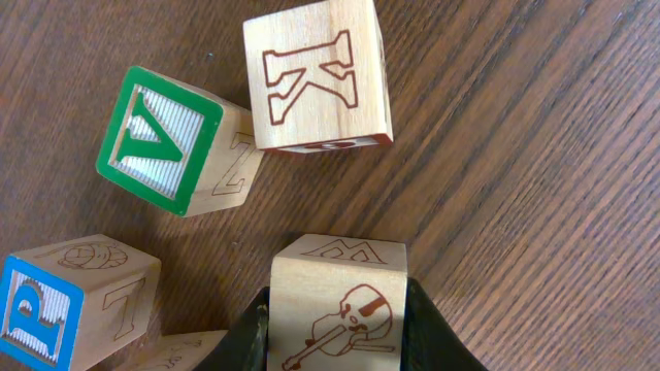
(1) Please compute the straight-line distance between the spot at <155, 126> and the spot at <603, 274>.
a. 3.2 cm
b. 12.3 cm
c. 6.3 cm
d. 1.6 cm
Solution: b. 12.3 cm
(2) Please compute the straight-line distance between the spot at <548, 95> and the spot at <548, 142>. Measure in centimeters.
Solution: 1.3 cm
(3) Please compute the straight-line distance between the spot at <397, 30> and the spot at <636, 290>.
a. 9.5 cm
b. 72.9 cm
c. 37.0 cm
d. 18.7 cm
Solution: a. 9.5 cm
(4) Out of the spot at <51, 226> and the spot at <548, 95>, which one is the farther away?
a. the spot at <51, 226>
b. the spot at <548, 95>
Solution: a. the spot at <51, 226>
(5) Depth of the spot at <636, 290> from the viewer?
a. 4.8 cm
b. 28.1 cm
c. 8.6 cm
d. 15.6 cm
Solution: c. 8.6 cm
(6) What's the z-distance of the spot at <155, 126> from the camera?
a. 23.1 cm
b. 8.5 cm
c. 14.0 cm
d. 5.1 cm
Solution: b. 8.5 cm
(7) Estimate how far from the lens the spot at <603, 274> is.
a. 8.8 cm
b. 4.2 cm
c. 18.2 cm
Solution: a. 8.8 cm
